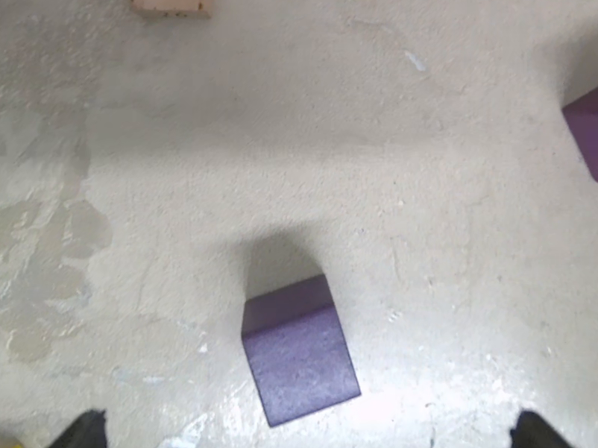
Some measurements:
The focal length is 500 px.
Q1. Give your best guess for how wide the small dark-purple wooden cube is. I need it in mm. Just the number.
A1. 30

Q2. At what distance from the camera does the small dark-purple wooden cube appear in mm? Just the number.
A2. 152

